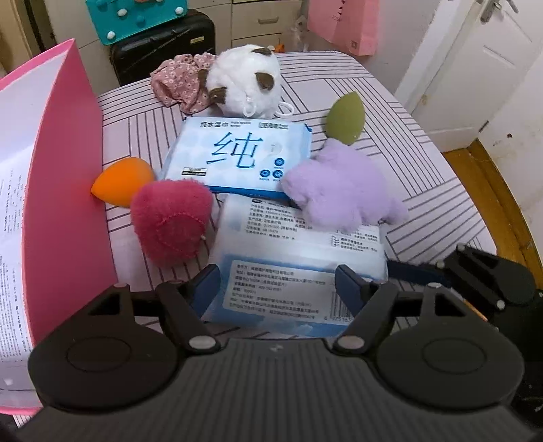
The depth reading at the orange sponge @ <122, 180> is 6.7in.
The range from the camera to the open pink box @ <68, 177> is 5.0in.
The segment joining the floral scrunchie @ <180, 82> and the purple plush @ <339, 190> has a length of 7.7in.
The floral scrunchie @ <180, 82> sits 9.0in from the camera.
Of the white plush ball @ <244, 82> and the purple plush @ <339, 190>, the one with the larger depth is the white plush ball.
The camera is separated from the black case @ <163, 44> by 24.0in.
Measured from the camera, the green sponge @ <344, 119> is 9.3in away.
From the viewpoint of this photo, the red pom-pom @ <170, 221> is 6.2in away.
